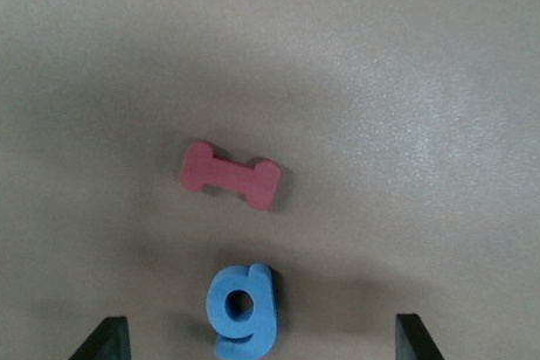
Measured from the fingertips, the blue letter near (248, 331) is 9 mm away.
